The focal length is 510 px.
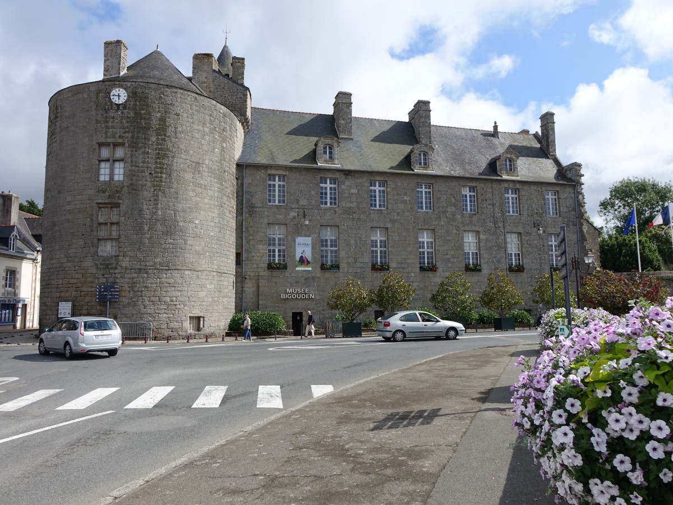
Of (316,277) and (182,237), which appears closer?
(182,237)

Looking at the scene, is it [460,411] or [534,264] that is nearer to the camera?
[460,411]

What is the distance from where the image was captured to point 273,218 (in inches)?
1225

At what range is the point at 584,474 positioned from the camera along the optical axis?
283 centimetres

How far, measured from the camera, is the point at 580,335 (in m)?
3.56

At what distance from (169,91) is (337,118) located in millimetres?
12248

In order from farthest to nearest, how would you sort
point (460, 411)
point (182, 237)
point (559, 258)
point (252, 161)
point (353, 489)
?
point (252, 161)
point (182, 237)
point (559, 258)
point (460, 411)
point (353, 489)

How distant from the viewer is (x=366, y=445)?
18.8 feet

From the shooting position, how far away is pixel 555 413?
296 cm

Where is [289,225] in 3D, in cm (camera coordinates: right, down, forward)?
(-288, -167, 3131)

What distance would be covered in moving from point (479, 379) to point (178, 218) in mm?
19758

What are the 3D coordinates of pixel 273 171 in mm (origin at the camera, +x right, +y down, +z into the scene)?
(-3853, -4958, 31422)

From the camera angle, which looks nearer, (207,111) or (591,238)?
(207,111)

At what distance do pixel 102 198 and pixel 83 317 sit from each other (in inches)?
421

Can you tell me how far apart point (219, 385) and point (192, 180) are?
18.2m

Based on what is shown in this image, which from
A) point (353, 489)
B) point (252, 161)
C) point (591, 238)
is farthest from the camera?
point (591, 238)

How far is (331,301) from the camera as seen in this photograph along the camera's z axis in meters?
29.1

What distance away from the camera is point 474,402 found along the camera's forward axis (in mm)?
8016

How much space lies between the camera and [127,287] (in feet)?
82.9

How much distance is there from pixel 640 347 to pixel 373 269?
96.3 ft

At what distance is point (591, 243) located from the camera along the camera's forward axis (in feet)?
120

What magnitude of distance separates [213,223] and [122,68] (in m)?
10.3

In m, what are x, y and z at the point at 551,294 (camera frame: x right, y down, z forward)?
(13.91, 2.71, 33.06)
